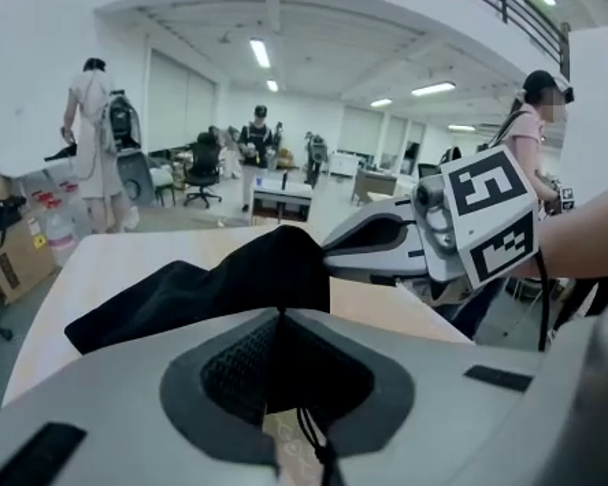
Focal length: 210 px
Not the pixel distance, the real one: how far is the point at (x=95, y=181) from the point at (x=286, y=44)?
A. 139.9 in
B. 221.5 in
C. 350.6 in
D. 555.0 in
A
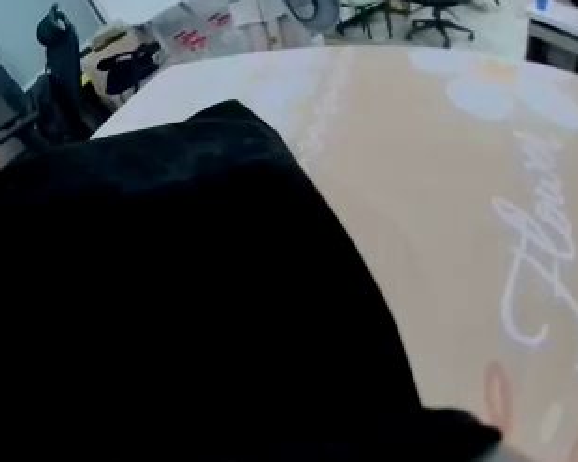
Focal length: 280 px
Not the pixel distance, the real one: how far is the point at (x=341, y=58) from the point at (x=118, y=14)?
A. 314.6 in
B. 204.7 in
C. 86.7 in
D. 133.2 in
C
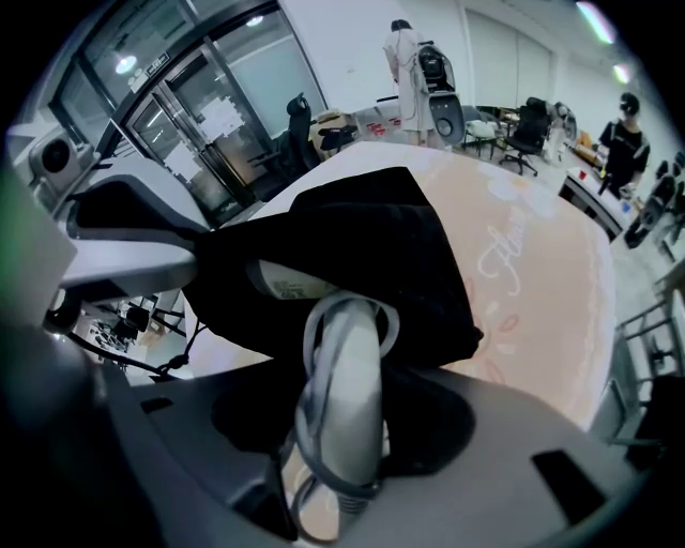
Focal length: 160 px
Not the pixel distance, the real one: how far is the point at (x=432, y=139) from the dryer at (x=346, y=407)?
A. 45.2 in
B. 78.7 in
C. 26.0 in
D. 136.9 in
B
